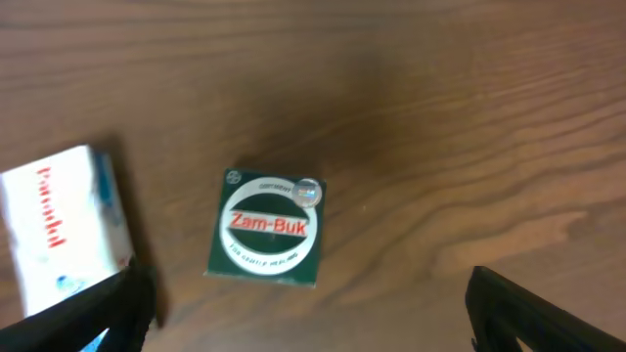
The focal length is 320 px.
Along where the gripper points, the separation between its tips and the white box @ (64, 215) is 0.08 meters.
To line up with the white box, the gripper must shift left.
